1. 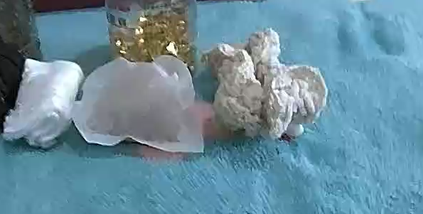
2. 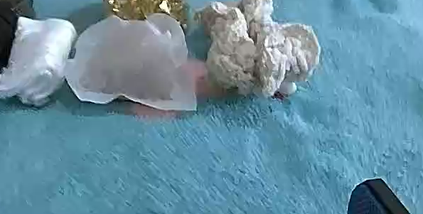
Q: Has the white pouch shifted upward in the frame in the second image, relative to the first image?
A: yes
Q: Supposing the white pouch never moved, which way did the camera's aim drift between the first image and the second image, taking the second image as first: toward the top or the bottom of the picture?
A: the top
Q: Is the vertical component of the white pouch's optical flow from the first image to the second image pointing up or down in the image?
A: up
